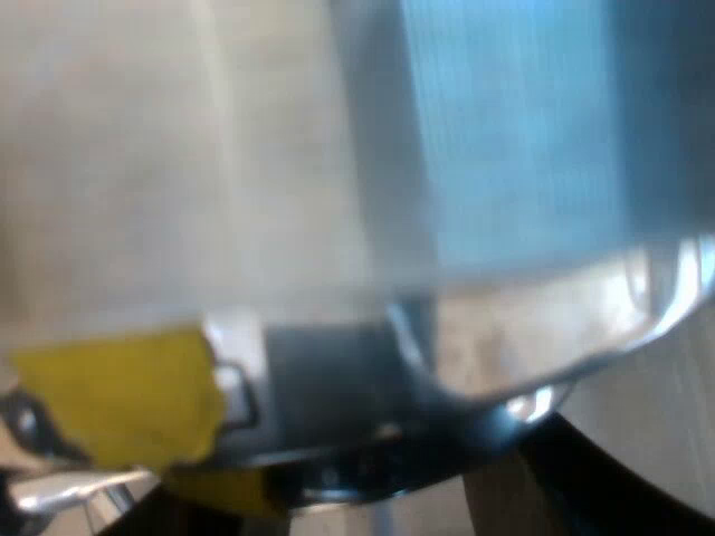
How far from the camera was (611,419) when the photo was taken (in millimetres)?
364

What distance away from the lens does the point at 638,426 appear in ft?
1.175

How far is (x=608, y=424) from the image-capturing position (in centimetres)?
36.4

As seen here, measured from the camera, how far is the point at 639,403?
0.361 m
